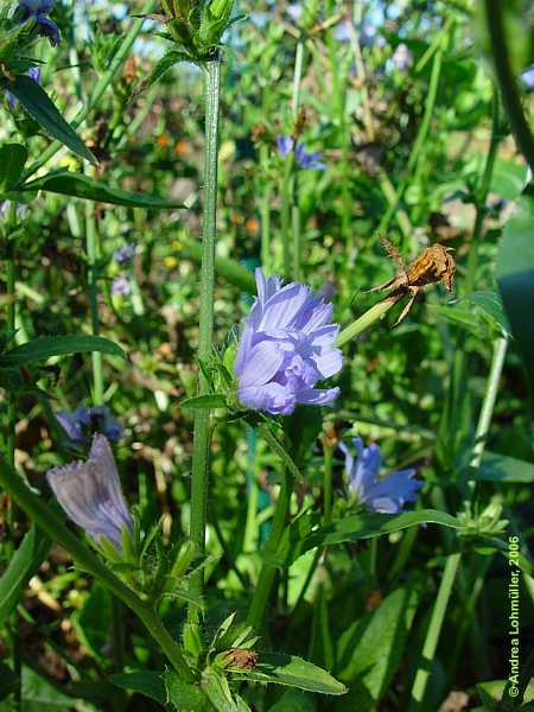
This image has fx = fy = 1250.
Can u tell how long the dry brown bract located at column 418, row 273 is
In millimetres, please.
Answer:
20 millimetres
What's the z-distance of the dry brown bract located at column 418, row 273 from the camera? In millimetres, please.
Answer:
281 millimetres
Range to the hairy green stem located at column 208, row 325? In millimetres, please.
Answer:
291 millimetres
Give me the range from the camera to the narrow pointed leaf located at column 96, row 191. In millimetres, please.
Answer:
307 millimetres
Check the length of the green leaf located at column 350, row 531. In millimetres, please.
Answer:
46 millimetres
